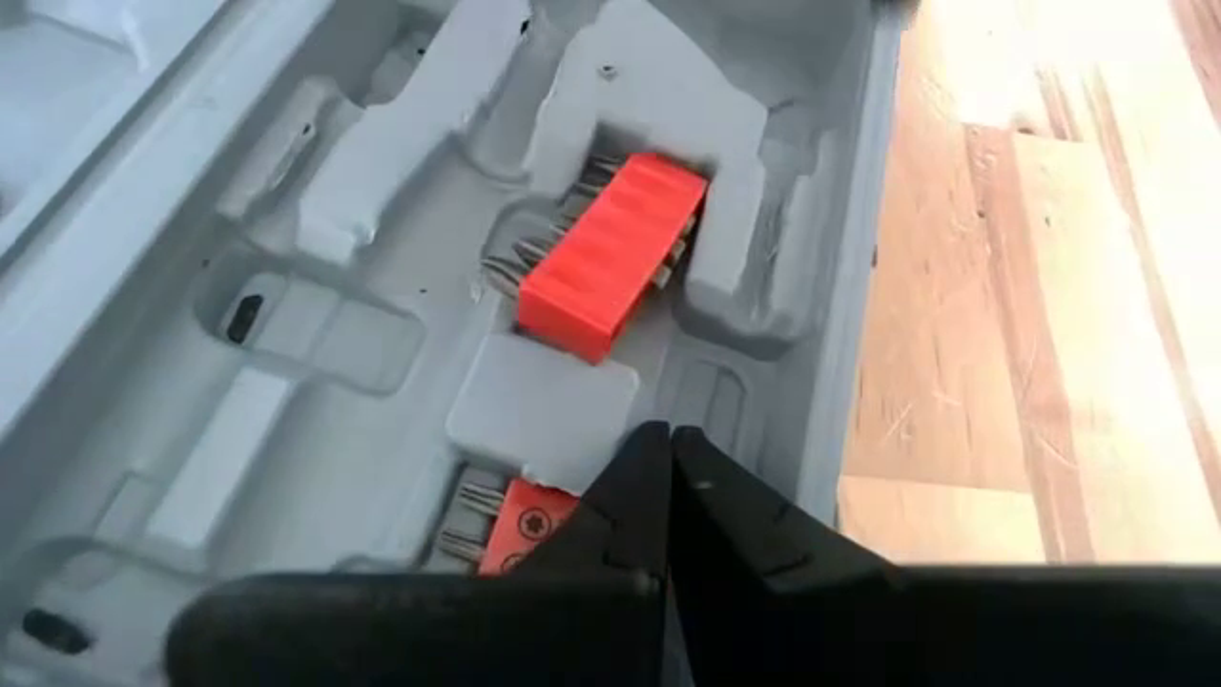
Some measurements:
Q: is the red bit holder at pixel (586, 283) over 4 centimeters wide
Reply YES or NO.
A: NO.
